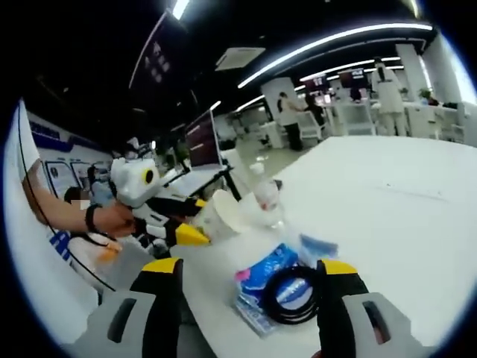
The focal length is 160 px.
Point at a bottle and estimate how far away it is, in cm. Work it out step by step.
Location: (267, 194)
Edges: (256, 198), (278, 191)
Size in the image = sqrt((278 - 256)^2 + (198 - 191)^2) = 23 px
Actual size ≈ 5.7 cm
Depth = focal length * actual size / size in the image = 160 * 5.7 / 23 = 39.7 cm
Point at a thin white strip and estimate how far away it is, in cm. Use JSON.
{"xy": [280, 59], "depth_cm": 313.5}
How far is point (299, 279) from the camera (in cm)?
23.5
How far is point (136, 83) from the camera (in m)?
0.576
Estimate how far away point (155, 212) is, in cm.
21.7
